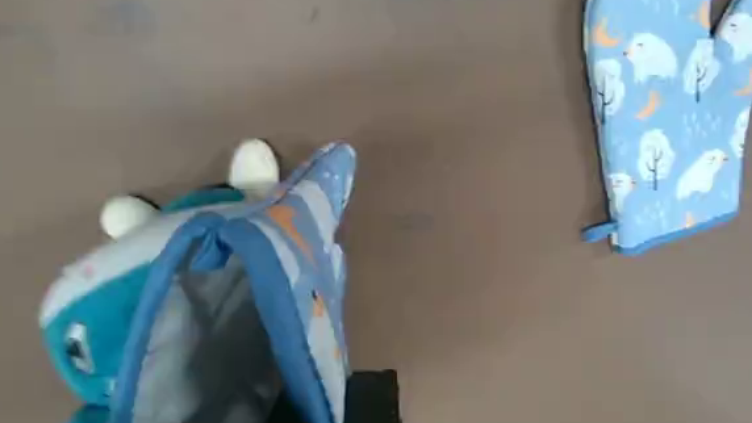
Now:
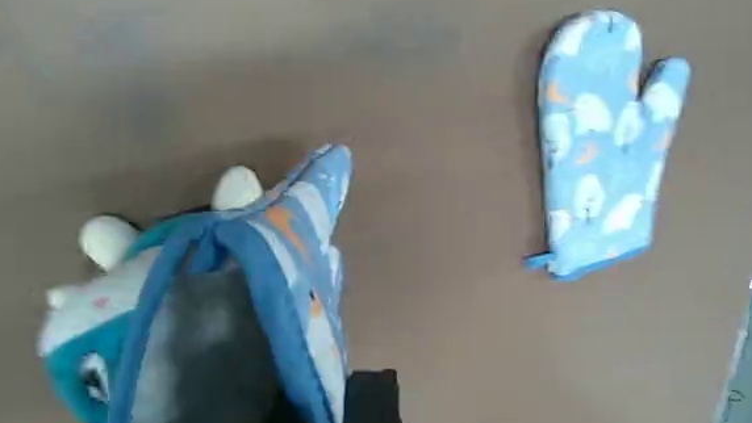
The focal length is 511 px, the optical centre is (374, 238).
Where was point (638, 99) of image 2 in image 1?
[711, 35]
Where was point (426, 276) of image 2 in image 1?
[467, 252]
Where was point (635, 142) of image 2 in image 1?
[711, 88]
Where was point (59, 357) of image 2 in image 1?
[53, 329]
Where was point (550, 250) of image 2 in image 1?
[611, 219]
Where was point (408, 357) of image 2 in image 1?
[453, 341]
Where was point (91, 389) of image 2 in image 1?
[76, 360]
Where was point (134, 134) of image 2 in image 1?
[146, 111]
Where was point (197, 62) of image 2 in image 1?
[202, 31]
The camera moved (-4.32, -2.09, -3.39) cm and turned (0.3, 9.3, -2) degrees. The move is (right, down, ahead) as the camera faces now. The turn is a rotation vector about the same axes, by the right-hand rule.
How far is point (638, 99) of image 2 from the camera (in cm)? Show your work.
Same point in image 1: (711, 35)
Lens distortion: small
With the camera's turn undone = (711, 35) rotated by (-0.3, -9.3, 2) degrees = (608, 65)
Disparity in y = 65 − 99 = -34 px
Pixels from centre = 65 − 238 = -173 px
Depth = (focal length × move down − pixels from centre × move ahead) / disparity = (511 × (-2.09) − (-173) × (-3.39)) / (-34) = (-1067.99 − 586.47) / (-34) = -1654.46 / (-34) = 48.7 cm
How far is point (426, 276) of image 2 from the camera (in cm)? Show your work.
Same point in image 1: (467, 252)
Lens distortion: small
With the camera's turn undone = (467, 252) rotated by (-0.3, -9.3, 2) degrees = (382, 256)
Disparity in x = 382 − 426 = -44 px
Pixels from centre = 382 − 374 = 8 px
Depth = (focal length × move right − pixels from centre × move ahead) / disparity = (511 × (-4.32) − 8 × (-3.39)) / (-44) = (-2207.52 − (-27.12)) / (-44) = -2180.4 / (-44) = 49.6 cm
